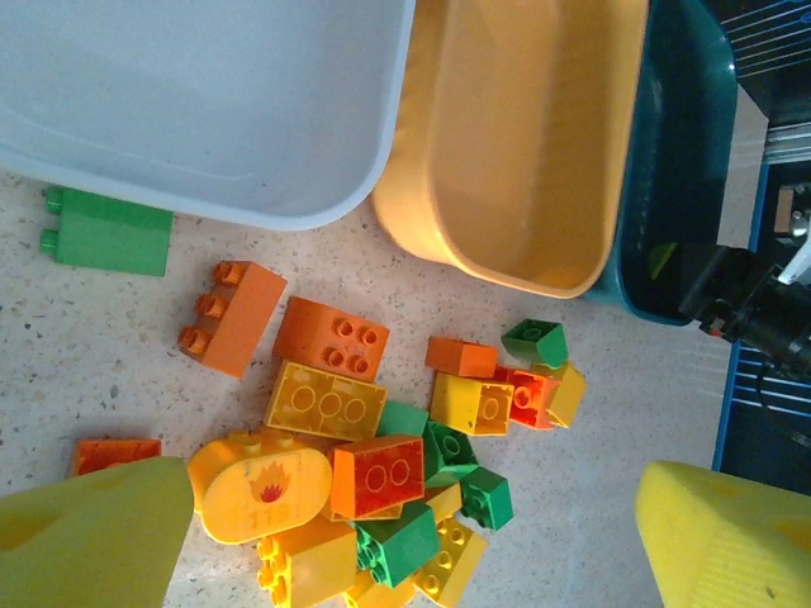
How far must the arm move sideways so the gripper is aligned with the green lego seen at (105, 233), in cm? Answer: 11.9 cm to the left
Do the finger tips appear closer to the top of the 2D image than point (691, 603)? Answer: Yep
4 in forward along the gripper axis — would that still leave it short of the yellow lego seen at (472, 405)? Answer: Yep
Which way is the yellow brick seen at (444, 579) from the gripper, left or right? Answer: Right
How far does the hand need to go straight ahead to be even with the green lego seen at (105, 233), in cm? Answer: 11.1 cm
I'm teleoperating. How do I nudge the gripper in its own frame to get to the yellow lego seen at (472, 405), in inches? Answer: 1.4 in to the right / 4.4 in down / 6.5 in forward
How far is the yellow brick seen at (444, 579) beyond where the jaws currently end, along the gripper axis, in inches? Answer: 4.9 in
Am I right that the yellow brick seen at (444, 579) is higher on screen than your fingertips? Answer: Nope
